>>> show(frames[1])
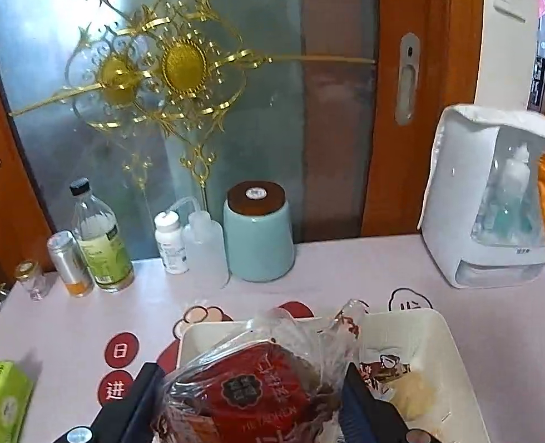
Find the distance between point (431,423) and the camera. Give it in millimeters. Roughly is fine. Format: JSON {"value_mm": 320}
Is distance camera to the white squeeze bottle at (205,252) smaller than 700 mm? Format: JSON {"value": true}
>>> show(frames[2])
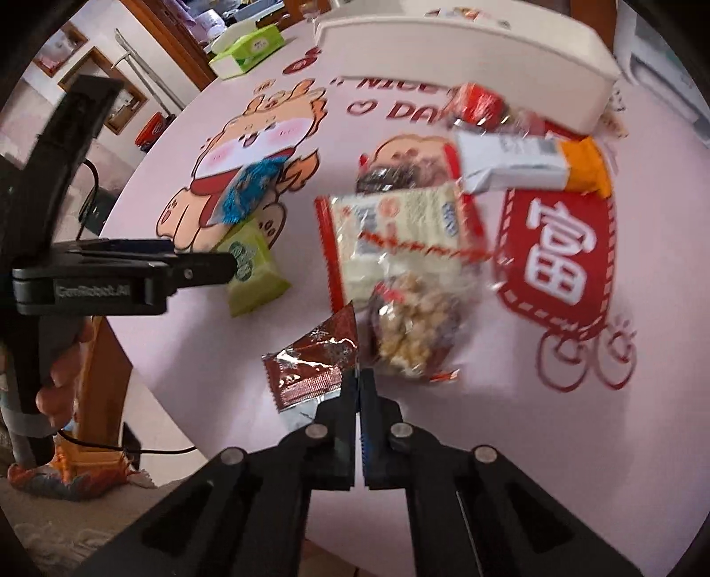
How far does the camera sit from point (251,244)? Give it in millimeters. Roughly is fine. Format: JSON {"value_mm": 178}
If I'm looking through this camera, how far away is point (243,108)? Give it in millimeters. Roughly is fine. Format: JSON {"value_mm": 285}
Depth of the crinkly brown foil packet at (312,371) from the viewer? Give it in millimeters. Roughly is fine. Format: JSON {"value_mm": 131}
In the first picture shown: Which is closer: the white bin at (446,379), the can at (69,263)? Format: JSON {"value": "white bin"}
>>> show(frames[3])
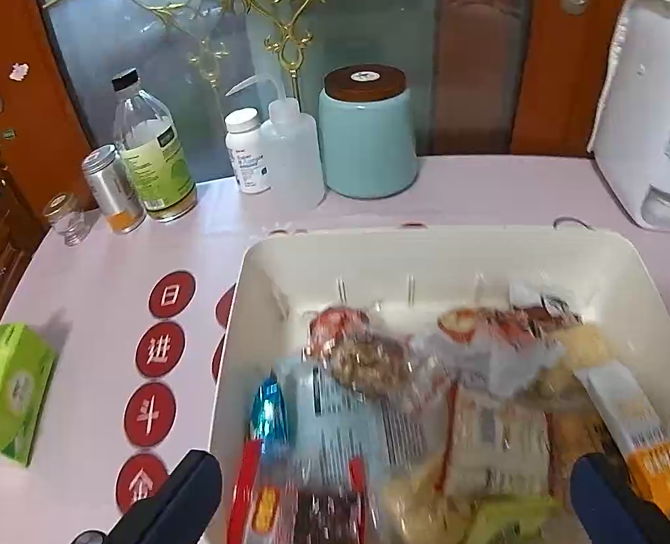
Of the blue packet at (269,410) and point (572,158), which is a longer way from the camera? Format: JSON {"value": "point (572,158)"}
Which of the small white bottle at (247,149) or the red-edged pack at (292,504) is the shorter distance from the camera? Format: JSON {"value": "red-edged pack"}
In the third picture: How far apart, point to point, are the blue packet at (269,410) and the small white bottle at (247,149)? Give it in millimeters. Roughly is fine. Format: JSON {"value_mm": 315}
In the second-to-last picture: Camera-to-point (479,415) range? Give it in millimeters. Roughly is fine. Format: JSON {"value_mm": 128}
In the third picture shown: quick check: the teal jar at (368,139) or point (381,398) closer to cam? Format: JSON {"value": "point (381,398)"}
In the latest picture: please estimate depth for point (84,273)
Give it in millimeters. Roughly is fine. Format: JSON {"value_mm": 466}
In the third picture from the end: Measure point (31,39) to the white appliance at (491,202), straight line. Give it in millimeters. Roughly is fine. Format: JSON {"value_mm": 734}
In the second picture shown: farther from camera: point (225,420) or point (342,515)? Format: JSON {"value": "point (225,420)"}
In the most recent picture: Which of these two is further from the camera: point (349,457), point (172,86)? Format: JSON {"value": "point (172,86)"}
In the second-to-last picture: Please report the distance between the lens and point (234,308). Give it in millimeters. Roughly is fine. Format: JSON {"value_mm": 172}
